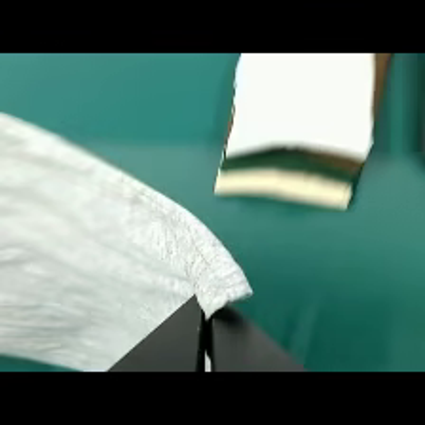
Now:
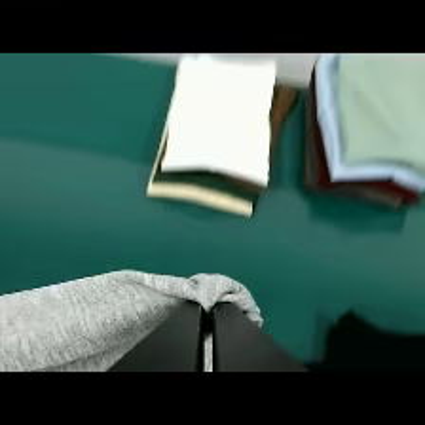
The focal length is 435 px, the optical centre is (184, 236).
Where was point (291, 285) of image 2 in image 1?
[411, 297]
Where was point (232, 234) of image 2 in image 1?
[324, 231]
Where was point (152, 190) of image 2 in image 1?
[222, 185]
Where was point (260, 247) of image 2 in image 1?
[364, 247]
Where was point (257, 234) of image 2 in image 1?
[358, 230]
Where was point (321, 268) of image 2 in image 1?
out of view
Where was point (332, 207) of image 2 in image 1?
out of view
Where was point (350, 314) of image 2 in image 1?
out of view
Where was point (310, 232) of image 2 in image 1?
out of view
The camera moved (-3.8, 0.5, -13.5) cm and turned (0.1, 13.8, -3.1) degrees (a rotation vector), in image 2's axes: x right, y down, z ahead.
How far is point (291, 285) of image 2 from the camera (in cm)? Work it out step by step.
Match in image 1: (411, 297)
Lens distortion: small
With the camera's turn undone = (411, 297) rotated by (-0.1, -13.8, 3.1) degrees = (287, 301)
Disparity in y = 301 - 285 = 16 px
Pixels from centre = 301 - 236 = 65 px
Depth = (focal length * move down - pixels from centre * move ahead) / disparity = (435 * 0.5 - 65 * (-13.5)) / 16 = (217.5 - (-877.5)) / 16 = 1095 / 16 = 68.4 cm
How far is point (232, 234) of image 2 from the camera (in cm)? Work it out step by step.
Match in image 1: (324, 231)
Lens distortion: small
With the camera's turn undone = (324, 231) rotated by (-0.1, -13.8, 3.1) degrees = (215, 236)
Disparity in x = 215 - 232 = -17 px
Pixels from centre = 215 - 184 = 31 px
Depth = (focal length * move right - pixels from centre * move ahead) / disparity = (435 * (-3.8) - 31 * (-13.5)) / (-17) = (-1653 - (-418.5)) / (-17) = -1234.5 / (-17) = 72.6 cm
